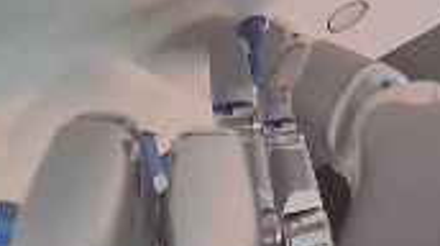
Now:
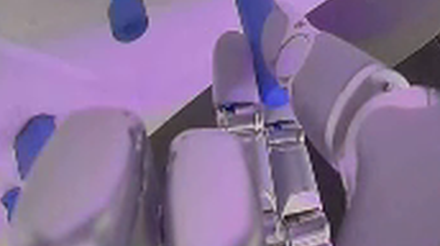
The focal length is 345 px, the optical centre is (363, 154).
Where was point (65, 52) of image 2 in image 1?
[183, 85]
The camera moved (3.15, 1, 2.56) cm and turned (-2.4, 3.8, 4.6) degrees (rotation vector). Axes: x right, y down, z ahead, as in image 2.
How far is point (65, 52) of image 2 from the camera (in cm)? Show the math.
Match in image 1: (183, 85)
Lens distortion: too large to triangulate
Estimated depth: about 10.8 cm
